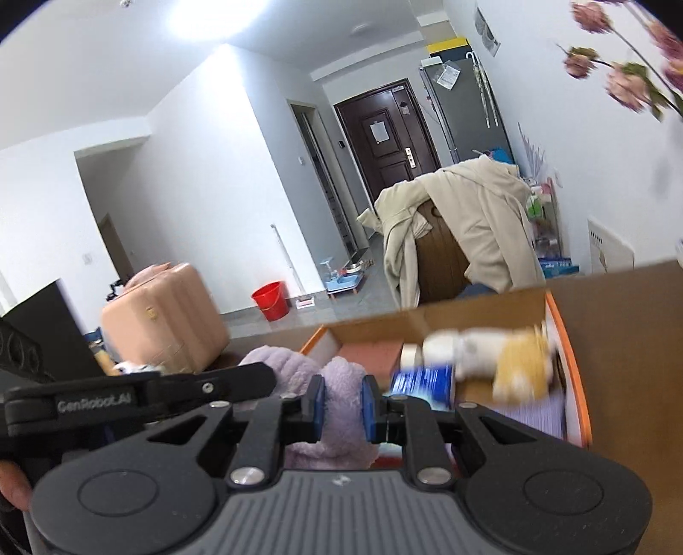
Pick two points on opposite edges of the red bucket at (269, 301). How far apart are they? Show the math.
Real size ≈ 32.5 cm
Opposite edges: (259, 309), (288, 292)
Size in the image = √((288 − 259)² + (309 − 292)²) = 34 px
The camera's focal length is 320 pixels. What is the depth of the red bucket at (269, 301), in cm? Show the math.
Distance = focal length × real size ÷ size in the image = 320 × 32.5 ÷ 34 = 305.9 cm
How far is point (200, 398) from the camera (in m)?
0.204
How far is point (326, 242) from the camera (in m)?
3.154
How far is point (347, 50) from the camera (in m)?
3.068
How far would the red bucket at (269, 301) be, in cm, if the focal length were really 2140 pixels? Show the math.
Distance = focal length × real size ÷ size in the image = 2140 × 32.5 ÷ 34 = 2045.6 cm
